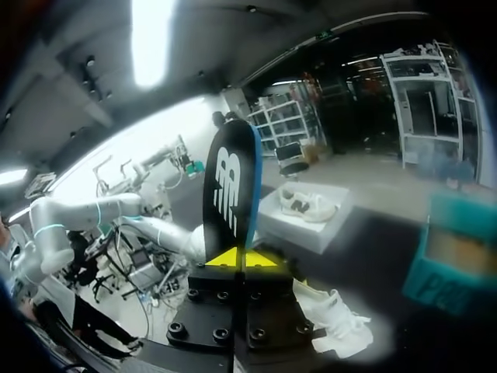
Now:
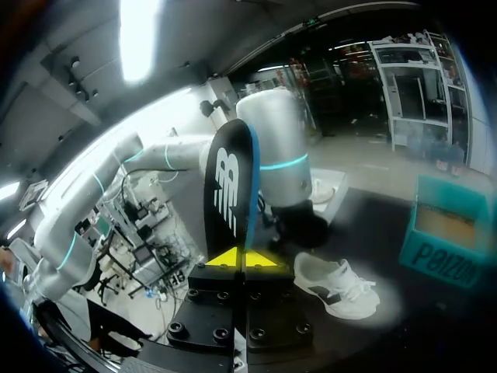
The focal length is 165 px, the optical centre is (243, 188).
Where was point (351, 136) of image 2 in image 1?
[361, 154]
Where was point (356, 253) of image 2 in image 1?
[353, 280]
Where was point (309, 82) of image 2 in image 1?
[321, 98]
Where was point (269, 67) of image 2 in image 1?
[283, 82]
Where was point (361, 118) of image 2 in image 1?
[373, 136]
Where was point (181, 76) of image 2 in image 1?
[194, 85]
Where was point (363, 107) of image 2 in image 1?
[375, 125]
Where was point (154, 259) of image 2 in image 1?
[150, 265]
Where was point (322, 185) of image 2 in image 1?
[324, 202]
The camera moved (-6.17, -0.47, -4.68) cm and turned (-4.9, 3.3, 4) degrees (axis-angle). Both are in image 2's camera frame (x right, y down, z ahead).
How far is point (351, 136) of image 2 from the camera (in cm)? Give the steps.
Same point in image 1: (361, 154)
Lens distortion: too large to triangulate
Depth ≈ 288.0 cm
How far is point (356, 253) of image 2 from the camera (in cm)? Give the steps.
Same point in image 1: (353, 280)
Lens distortion: too large to triangulate
Depth ≈ 41.5 cm
